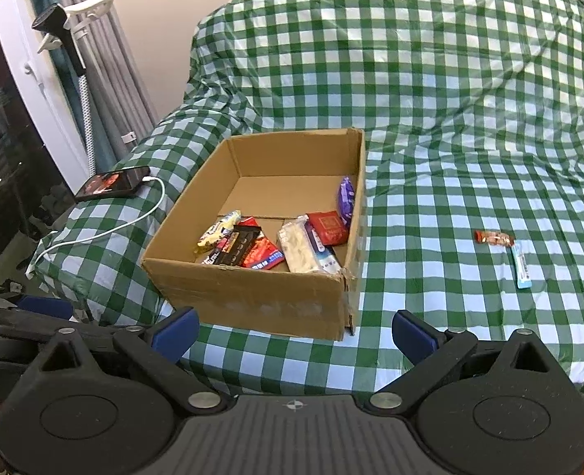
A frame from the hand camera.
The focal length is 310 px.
(1) Depth to point (206, 18), please.
Options: 69.1 cm | 18.4 cm | 35.6 cm
Solution: 69.1 cm
(2) Which lies at a shorter distance from the camera: the phone at (110, 183) or the open cardboard box at (257, 295)?
Options: the phone | the open cardboard box
Solution: the open cardboard box
(3) Determine the distance from the light blue stick at (521, 270) to the open cardboard box at (257, 295).
Options: 76.2 cm | 147.6 cm | 39.4 cm | 20.4 cm
Solution: 39.4 cm
(4) The light blue stick at (521, 270): less than 20 cm from camera?
Options: No | Yes
Solution: No
(5) Is the small red-brown bar at (494, 237) in excess of 100 cm from the lens?
Options: No | Yes
Solution: No
(6) I'm trying to figure out if point (484, 427) or point (228, 377) is closer to the camera. Which?
Options: point (484, 427) | point (228, 377)
Solution: point (484, 427)
(7) Distance of point (73, 299) from the lens?
Options: 21.0 cm | 11.7 cm | 68.1 cm | 37.8 cm
Solution: 37.8 cm
(8) Need the farther of point (197, 192) and point (233, 284) from the camera.
Options: point (197, 192) | point (233, 284)
Solution: point (197, 192)
